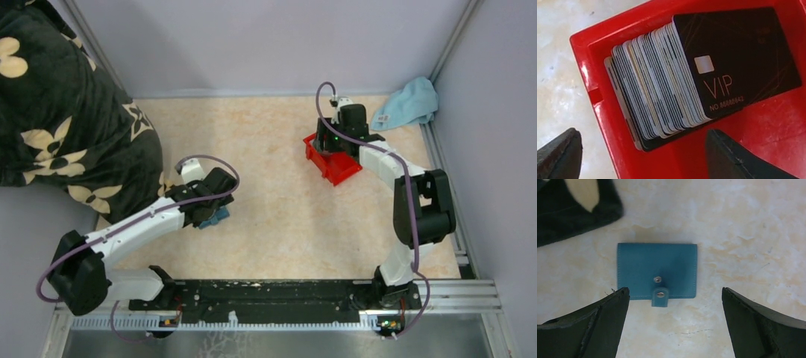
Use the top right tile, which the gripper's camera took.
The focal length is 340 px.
### depth of the red plastic bin at column 791, row 155
I need it in millimeters. Format: JSON
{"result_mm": 222}

### Is the black card marked VIP at column 736, row 59 small enough across to fit a 120 mm opening? Format: JSON
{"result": true}

### what depth is the credit cards at column 659, row 90 at
I need it in millimeters. Format: JSON
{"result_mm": 177}

### What depth does the camera see the black card marked VIP at column 736, row 59 at in millimeters? Format: JSON
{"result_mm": 183}

### Would the credit cards at column 659, row 90 go between two walls 80 mm apart? Format: JSON
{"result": true}

